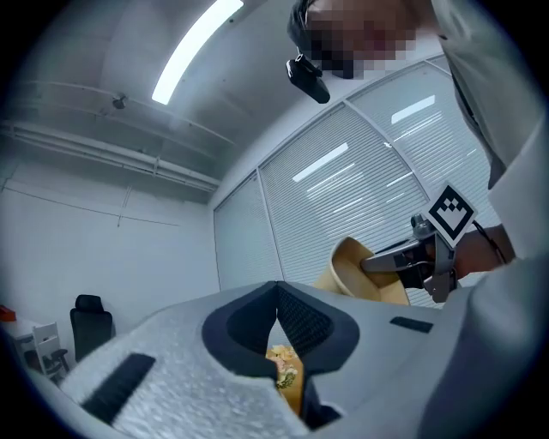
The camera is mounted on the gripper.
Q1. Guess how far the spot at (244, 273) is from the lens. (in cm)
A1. approximately 132 cm

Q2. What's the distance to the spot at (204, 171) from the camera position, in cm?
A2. approximately 236 cm

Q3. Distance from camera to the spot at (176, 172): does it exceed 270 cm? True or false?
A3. false

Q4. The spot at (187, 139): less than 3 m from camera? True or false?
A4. true

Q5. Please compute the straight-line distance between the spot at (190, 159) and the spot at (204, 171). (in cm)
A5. approximately 39 cm

